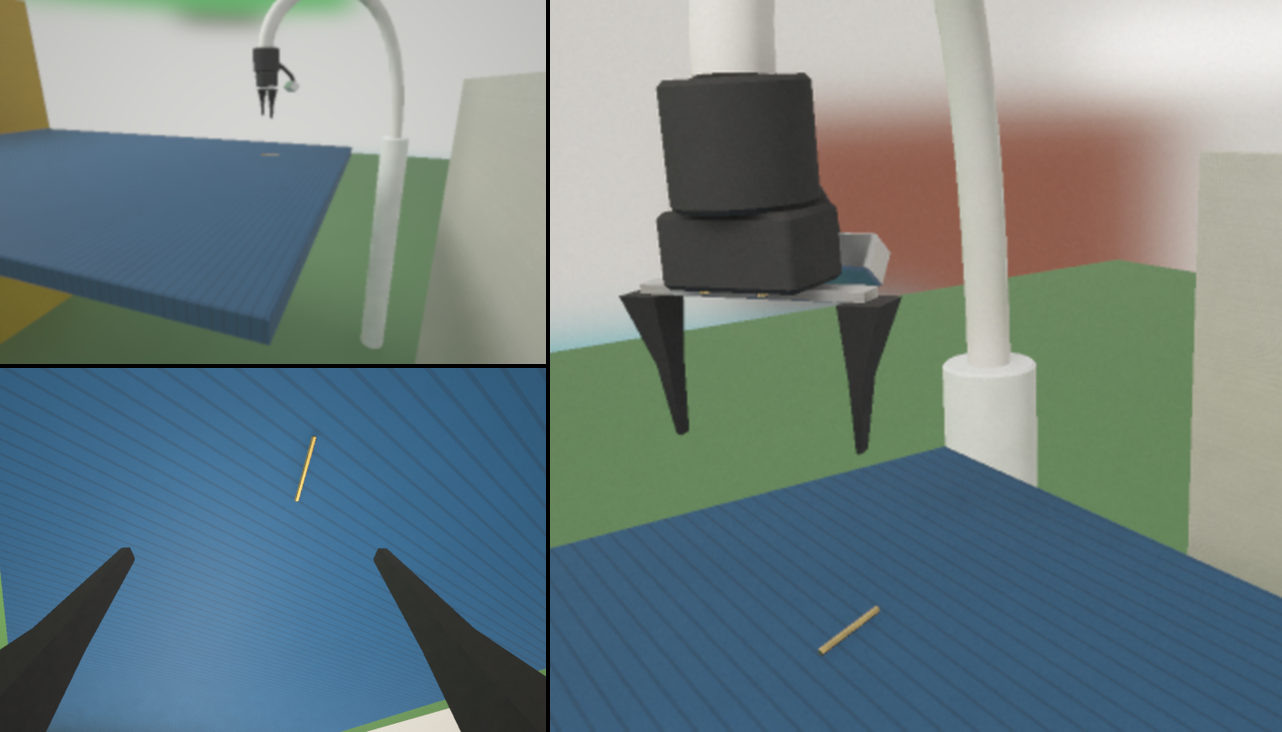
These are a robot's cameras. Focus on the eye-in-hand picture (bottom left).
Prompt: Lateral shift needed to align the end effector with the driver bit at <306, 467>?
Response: Right 4.1 cm.

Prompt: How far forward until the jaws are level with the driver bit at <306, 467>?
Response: 10.0 cm.

